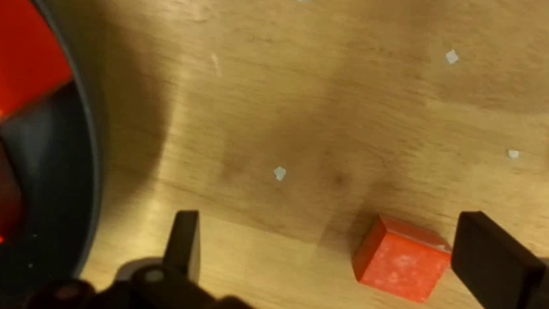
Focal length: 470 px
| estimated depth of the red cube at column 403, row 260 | 19.8 centimeters |
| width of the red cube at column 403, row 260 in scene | 3.5 centimeters |
